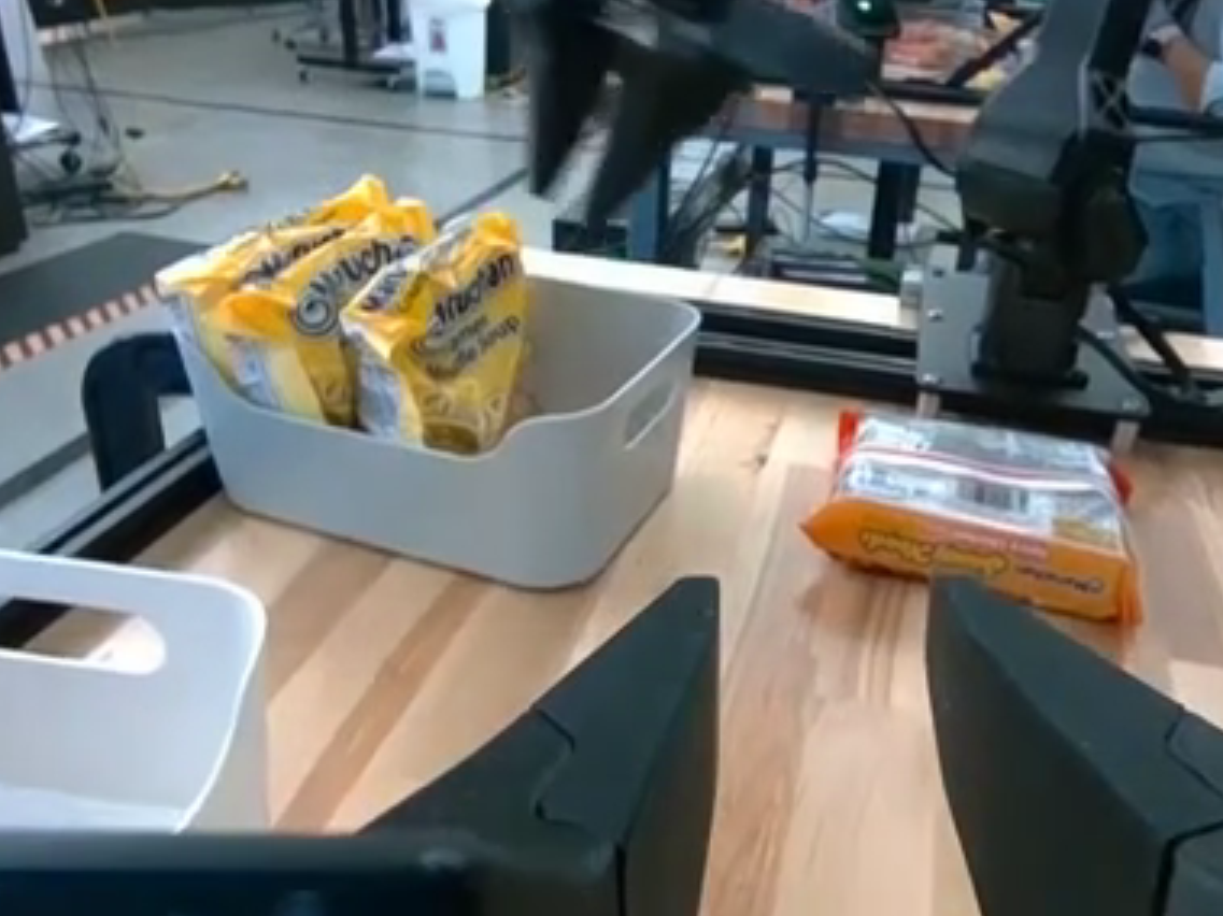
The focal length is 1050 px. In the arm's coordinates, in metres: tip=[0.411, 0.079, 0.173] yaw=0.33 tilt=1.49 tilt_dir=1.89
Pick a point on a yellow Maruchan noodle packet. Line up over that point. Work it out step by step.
Yellow Maruchan noodle packet: pixel (437, 320)
Going straight down, the gripper lands: below the picture
Error right in the picture ≈ -0.129 m
Error up in the picture ≈ 0.314 m
Picture right, in the arm's axes = (cos(yaw), sin(yaw)) = (cos(0.33), sin(0.33)) = (0.946, 0.324)
Picture up, in the arm's axes = (-sin(yaw), cos(yaw)) = (-0.324, 0.946)
Move = error right · picture right + error up · picture up = -0.129 · (0.946, 0.324) + 0.314 · (-0.324, 0.946) = (-0.224, 0.255) m
Goal = tip + move = (0.411, 0.079) + (-0.224, 0.255) = (0.187, 0.334) m
Length of the move = √((-0.224)² + 0.255²) = 0.339 m
Already lined up (within 0.02 m)? 0.339 ≥ 0.02, so no
